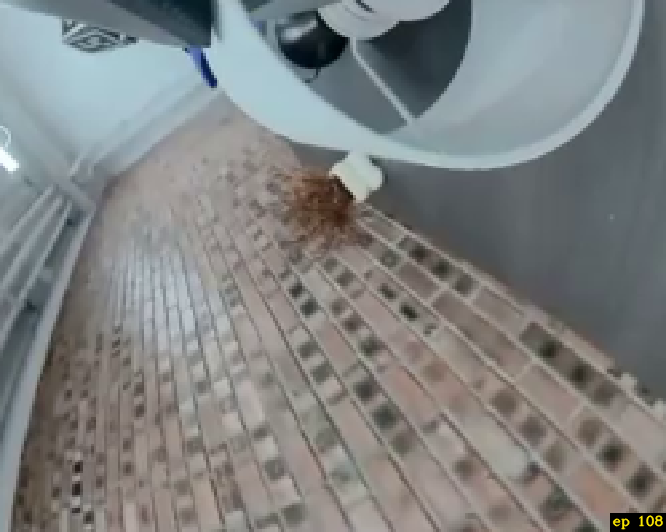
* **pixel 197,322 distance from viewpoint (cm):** 93.1
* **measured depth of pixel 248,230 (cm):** 113.1
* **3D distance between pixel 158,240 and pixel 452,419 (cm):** 145.7
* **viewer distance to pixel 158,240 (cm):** 138.1
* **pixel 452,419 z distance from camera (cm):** 56.0
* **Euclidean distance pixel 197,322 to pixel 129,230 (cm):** 119.0
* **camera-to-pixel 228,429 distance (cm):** 67.8
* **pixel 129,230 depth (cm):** 162.6
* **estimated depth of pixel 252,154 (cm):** 154.3
